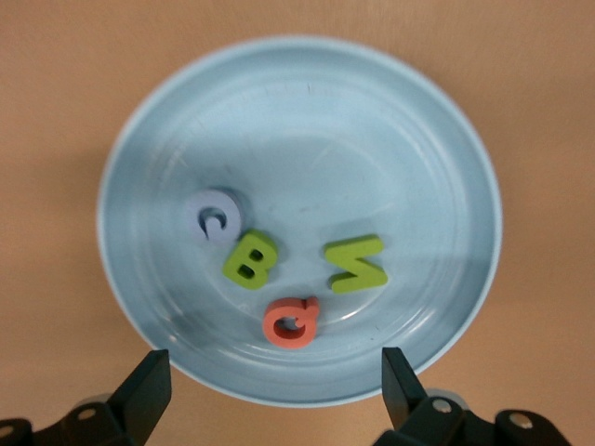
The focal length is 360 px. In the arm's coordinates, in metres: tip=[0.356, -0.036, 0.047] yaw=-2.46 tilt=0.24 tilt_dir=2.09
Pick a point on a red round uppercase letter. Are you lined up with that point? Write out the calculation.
Red round uppercase letter: at (290, 307)
Where the gripper would land: (283, 299)
Gap right in the picture ≈ 0.005 m
Gap up in the picture ≈ -0.002 m
Picture right, in the arm's axes = (cos(yaw), sin(yaw)) = (cos(-2.46), sin(-2.46)) = (-0.777, -0.630)
Picture up, in the arm's axes = (-sin(yaw), cos(yaw)) = (0.630, -0.777)
Move = gap right · picture right + gap up · picture up = 0.005 · (-0.777, -0.630) + (-0.002) · (0.630, -0.777) = (-0.005, -0.002) m
Target = tip + move = (0.356, -0.036) + (-0.005, -0.002) = (0.351, -0.038) m
Distance to move = √((-0.005)² + (-0.002)²) = 0.005 m
Lined up (within 0.02 m)? 0.005 < 0.02, so yes
